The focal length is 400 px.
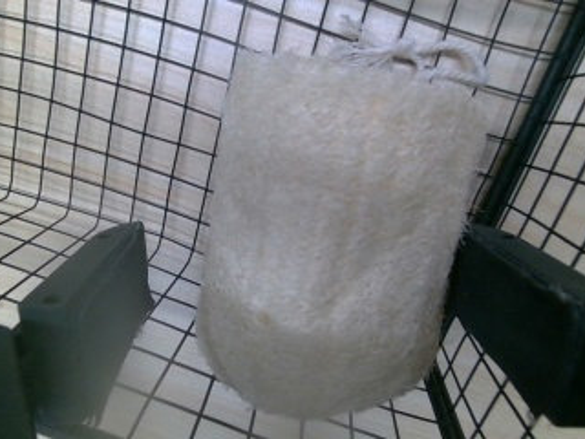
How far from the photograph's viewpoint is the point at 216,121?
0.138 metres

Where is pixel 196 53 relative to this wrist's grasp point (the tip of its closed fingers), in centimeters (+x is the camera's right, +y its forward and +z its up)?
(-3.3, 1.9, 6.3)

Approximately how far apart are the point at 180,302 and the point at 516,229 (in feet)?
0.419

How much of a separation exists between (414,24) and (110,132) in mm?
110

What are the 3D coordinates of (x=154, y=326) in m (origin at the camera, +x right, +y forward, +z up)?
(-0.059, 0.167, -0.046)

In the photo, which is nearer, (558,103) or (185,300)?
(558,103)

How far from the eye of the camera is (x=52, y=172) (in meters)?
0.151

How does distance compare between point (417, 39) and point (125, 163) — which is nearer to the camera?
point (417, 39)

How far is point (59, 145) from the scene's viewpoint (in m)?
0.147

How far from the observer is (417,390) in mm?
161

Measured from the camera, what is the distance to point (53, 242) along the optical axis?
0.161m

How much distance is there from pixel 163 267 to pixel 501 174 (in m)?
0.127

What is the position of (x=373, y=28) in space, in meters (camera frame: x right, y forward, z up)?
(0.025, 0.125, 0.059)

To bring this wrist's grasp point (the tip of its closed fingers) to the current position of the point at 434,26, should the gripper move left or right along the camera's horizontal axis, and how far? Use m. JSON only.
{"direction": "right", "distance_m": 0.042}

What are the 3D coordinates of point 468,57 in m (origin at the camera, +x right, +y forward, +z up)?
(0.053, 0.124, 0.049)

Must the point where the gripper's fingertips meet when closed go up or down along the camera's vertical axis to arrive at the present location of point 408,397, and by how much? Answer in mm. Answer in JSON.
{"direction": "down", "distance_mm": 65}

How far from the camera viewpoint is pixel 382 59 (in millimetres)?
127

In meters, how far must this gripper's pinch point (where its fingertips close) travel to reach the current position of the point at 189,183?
0.054

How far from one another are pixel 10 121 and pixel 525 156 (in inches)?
7.30

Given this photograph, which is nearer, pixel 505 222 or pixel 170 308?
pixel 505 222

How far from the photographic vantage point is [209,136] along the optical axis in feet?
0.459

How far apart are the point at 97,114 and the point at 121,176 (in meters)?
0.024

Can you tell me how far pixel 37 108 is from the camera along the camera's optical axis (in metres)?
0.145

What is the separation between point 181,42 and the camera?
132mm

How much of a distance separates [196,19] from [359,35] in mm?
54
